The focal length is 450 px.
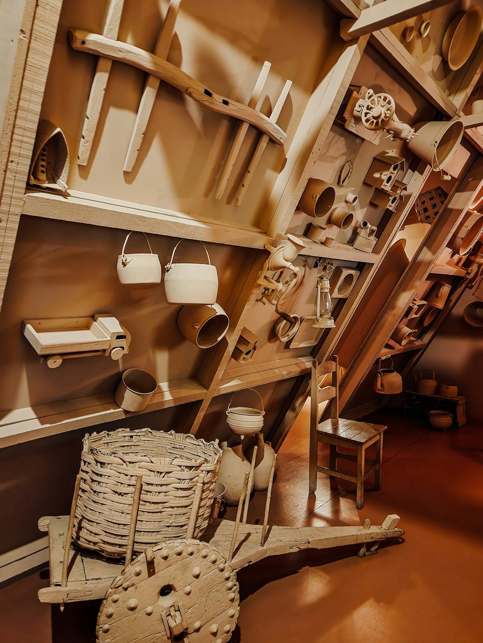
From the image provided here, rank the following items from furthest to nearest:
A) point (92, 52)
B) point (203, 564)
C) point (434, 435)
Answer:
point (434, 435) > point (203, 564) > point (92, 52)

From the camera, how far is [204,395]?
8.47ft

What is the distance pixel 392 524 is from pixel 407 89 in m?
2.64

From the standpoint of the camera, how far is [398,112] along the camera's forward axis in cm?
269

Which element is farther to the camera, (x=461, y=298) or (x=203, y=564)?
(x=461, y=298)

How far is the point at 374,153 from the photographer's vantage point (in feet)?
9.14

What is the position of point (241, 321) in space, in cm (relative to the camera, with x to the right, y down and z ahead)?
(0, 0, 246)

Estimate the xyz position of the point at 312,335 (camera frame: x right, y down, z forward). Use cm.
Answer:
(54, 11, 347)

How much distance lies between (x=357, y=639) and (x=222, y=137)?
7.84 feet

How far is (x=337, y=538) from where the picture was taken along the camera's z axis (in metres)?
2.45

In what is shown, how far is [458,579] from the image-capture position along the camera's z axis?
107 inches

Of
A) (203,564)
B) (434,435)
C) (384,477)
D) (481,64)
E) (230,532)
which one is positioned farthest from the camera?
(434,435)

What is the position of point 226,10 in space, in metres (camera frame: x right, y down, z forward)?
(-0.06, -1.17, 1.70)

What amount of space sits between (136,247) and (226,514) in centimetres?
186

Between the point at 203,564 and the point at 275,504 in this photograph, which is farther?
the point at 275,504

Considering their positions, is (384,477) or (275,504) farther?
(384,477)

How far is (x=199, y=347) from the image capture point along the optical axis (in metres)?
2.46

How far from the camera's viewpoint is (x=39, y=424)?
1.87 metres

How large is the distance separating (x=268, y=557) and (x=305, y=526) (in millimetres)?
366

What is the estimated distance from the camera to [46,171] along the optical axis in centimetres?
150

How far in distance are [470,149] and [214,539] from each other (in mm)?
3353

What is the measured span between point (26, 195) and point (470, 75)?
109 inches

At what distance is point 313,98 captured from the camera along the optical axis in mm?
2135
